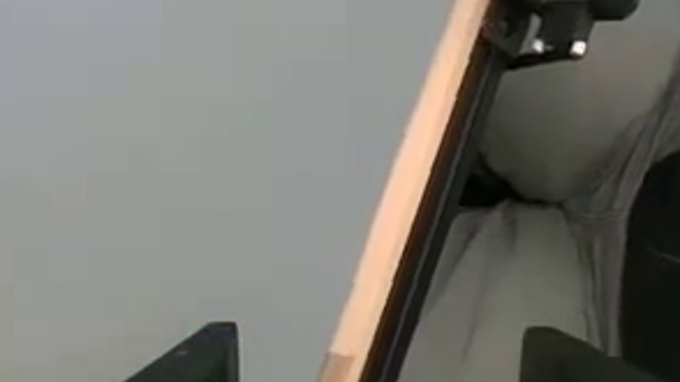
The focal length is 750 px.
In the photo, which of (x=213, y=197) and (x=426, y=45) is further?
(x=426, y=45)

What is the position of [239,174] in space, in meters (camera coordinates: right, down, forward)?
(-0.036, -0.005, 0.262)

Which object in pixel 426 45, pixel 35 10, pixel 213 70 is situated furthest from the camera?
pixel 426 45

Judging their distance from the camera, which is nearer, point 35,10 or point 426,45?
point 35,10

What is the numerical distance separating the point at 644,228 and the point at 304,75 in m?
0.28

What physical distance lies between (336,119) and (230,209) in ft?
0.18

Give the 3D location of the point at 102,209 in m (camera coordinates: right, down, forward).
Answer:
(-0.075, 0.006, 0.235)

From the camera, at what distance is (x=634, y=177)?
1.587 feet

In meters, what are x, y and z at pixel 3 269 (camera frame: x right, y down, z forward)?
(-0.101, 0.024, 0.219)

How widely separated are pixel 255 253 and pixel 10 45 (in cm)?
10.8

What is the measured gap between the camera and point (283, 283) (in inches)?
11.05

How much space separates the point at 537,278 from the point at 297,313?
0.696ft

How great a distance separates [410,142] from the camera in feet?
1.01

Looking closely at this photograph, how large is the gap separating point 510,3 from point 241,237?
5.91 inches

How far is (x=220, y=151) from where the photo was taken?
0.26m

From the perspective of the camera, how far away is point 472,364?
417 millimetres

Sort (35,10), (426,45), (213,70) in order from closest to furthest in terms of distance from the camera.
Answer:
(35,10)
(213,70)
(426,45)

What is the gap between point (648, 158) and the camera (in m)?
0.48

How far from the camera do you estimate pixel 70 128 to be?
225mm

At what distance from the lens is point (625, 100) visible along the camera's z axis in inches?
18.87

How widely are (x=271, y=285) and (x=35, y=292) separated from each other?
86 millimetres

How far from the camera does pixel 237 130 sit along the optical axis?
0.26 metres
